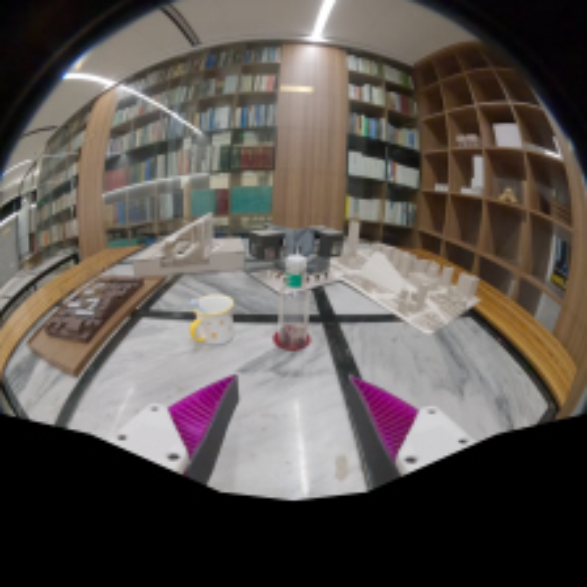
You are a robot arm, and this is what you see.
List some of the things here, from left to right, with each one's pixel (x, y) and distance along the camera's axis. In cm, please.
- white architectural model: [192, 247]; 94.8 cm
- white mug: [213, 323]; 48.3 cm
- clear glass bottle: [294, 300]; 46.0 cm
- wooden bookshelf: [381, 129]; 192.6 cm
- white architectural model: [420, 292]; 68.3 cm

